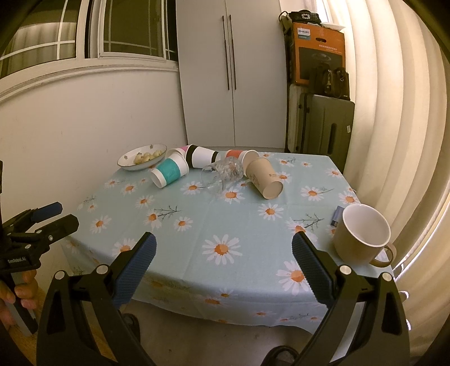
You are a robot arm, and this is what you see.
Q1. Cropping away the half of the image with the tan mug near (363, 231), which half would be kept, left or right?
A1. left

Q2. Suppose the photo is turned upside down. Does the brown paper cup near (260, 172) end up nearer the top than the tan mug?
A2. no

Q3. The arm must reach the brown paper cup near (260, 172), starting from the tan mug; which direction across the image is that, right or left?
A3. left

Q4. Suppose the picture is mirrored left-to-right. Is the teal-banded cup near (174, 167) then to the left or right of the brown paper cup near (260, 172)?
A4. right

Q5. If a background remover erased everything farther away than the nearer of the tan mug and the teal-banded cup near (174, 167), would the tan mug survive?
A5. yes

